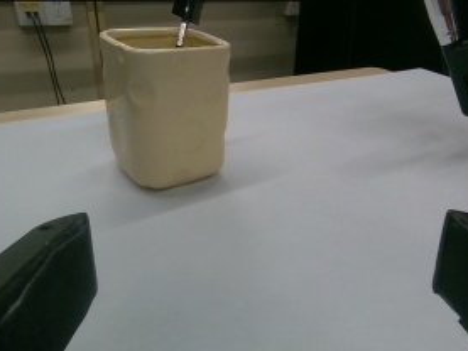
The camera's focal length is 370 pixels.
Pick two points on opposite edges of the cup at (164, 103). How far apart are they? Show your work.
Physical span ≈ 13.4 cm
Endpoints: (164, 29), (164, 188)
Span in pixels = 188 - 29 = 159 px
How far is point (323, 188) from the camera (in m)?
0.319
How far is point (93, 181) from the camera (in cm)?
30.6
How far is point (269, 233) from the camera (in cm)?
26.2
